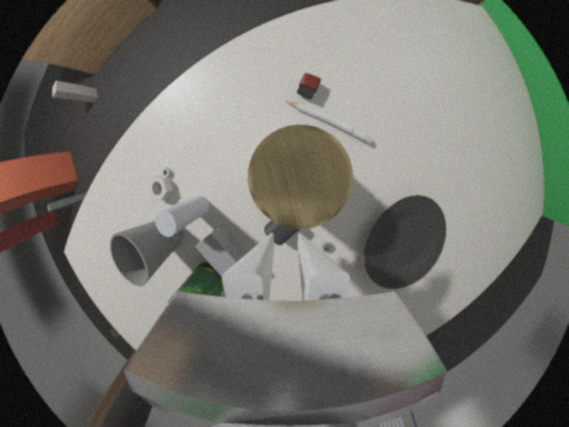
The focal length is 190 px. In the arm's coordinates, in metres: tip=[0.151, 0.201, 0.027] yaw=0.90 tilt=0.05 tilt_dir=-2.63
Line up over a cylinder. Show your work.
Cylinder: pixel (180, 215)
Where the gripper would land: (288, 221)
Gap right in the image ≈ -0.111 m
Gap up in the image ≈ 0.018 m
Image right, in the arm's axes = (cos(yaw), sin(yaw)) = (cos(0.90), sin(0.90)) = (0.622, 0.783)
Image up, in the arm's axes = (-sin(yaw), cos(yaw)) = (-0.783, 0.622)
Move = gap right × image right + gap up × image up = -0.111 × (0.622, 0.783) + 0.018 × (-0.783, 0.622) = (-0.083, -0.076) m
Goal = tip + move = (0.151, 0.201) + (-0.083, -0.076) = (0.068, 0.125) m
Distance to move = √((-0.083)² + (-0.076)²) = 0.113 m
Lined up before the move (within 0.02 m)? 0.113 ≥ 0.02, so no
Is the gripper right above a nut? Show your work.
Nut: pixel (328, 249)
Where the gripper would land: (288, 221)
Gap right in the image ≈ 0.054 m
Gap up in the image ≈ -0.046 m
Image right, in the arm's axes = (cos(yaw), sin(yaw)) = (cos(0.90), sin(0.90)) = (0.622, 0.783)
Image up, in the arm's axes = (-sin(yaw), cos(yaw)) = (-0.783, 0.622)
Move = gap right × image right + gap up × image up = 0.054 × (0.622, 0.783) + (-0.046) × (-0.783, 0.622) = (0.070, 0.014) m
Goal = tip + move = (0.151, 0.201) + (0.070, 0.014) = (0.221, 0.215) m
Distance to move = √(0.070² + 0.014²) = 0.071 m
Lined up (within 0.02 m)? 0.071 ≥ 0.02, so no
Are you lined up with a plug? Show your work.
Plug: pixel (279, 232)
Where the gripper would land: (288, 221)
Gap right in the image ≈ -0.010 m
Gap up in the image ≈ -0.013 m
Image right, in the arm's axes = (cos(yaw), sin(yaw)) = (cos(0.90), sin(0.90)) = (0.622, 0.783)
Image up, in the arm's axes = (-sin(yaw), cos(yaw)) = (-0.783, 0.622)
Move = gap right × image right + gap up × image up = -0.010 × (0.622, 0.783) + (-0.013) × (-0.783, 0.622) = (0.004, -0.016) m
Goal = tip + move = (0.151, 0.201) + (0.004, -0.016) = (0.155, 0.185) m
Distance to move = √(0.004² + (-0.016)²) = 0.016 m
Lined up (within 0.02 m)? 0.016 < 0.02, so yes
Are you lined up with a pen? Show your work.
Pen: pixel (332, 121)
Where the gripper would land: (288, 221)
Gap right in the image ≈ 0.051 m
Gap up in the image ≈ 0.119 m
Image right, in the arm's axes = (cos(yaw), sin(yaw)) = (cos(0.90), sin(0.90)) = (0.622, 0.783)
Image up, in the arm's axes = (-sin(yaw), cos(yaw)) = (-0.783, 0.622)
Move = gap right × image right + gap up × image up = 0.051 × (0.622, 0.783) + 0.119 × (-0.783, 0.622) = (-0.061, 0.114) m
Goal = tip + move = (0.151, 0.201) + (-0.061, 0.114) = (0.090, 0.315) m
Distance to move = √((-0.061)² + 0.114²) = 0.129 m
Lined up (within 0.02 m)? 0.129 ≥ 0.02, so no
